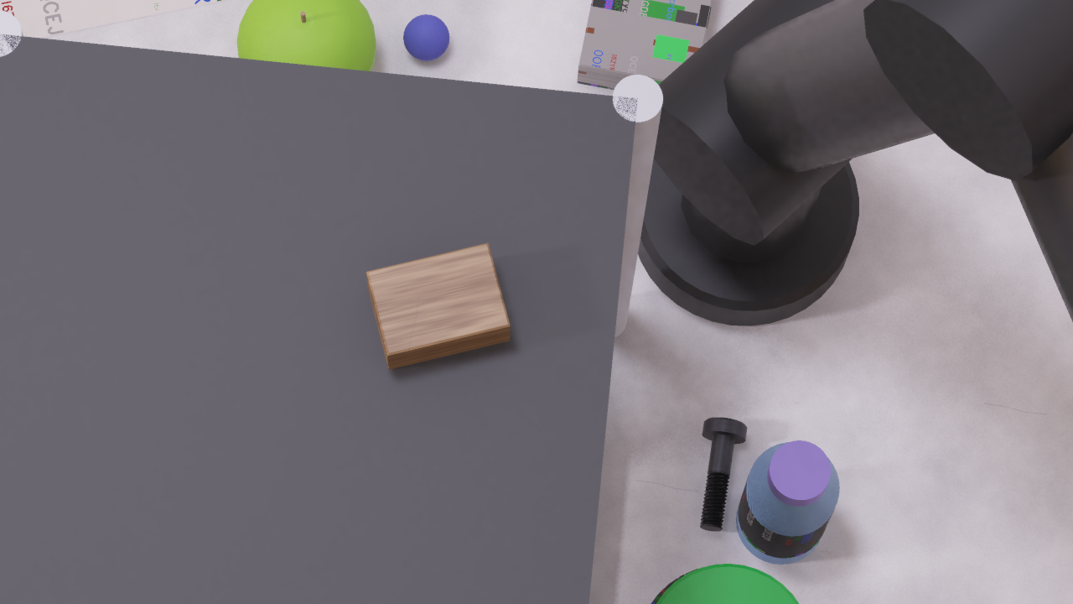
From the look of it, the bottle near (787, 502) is 1.62 m from the camera.
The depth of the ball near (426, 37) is 1.77 m.
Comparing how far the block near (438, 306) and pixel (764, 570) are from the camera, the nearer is the block near (438, 306).
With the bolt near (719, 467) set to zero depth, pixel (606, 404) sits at -0.32 m.
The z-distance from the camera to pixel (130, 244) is 1.41 m.
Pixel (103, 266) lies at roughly 1.41 m from the camera.
